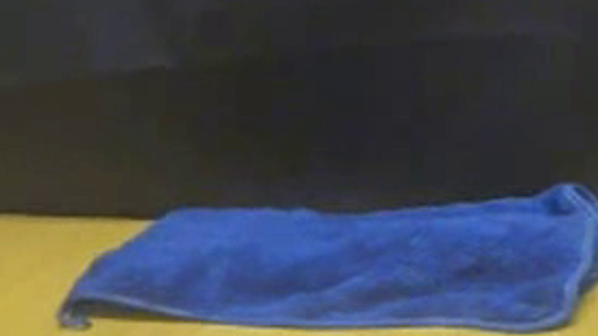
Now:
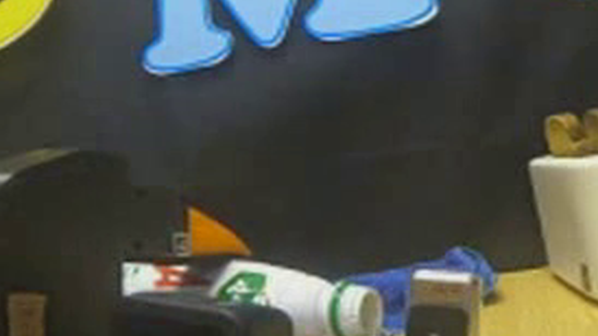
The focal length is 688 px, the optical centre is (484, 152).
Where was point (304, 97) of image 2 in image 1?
out of view
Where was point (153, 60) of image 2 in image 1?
out of view
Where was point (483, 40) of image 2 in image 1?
out of view
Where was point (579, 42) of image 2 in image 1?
out of view
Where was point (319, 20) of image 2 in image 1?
out of view
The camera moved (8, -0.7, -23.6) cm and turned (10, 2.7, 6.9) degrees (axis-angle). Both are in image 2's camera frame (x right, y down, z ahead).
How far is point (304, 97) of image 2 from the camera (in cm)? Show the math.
In image 1: out of view, so can't triangulate
Depth ≈ 78.5 cm
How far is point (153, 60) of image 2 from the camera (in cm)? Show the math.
In image 1: out of view, so can't triangulate
Depth ≈ 78.1 cm
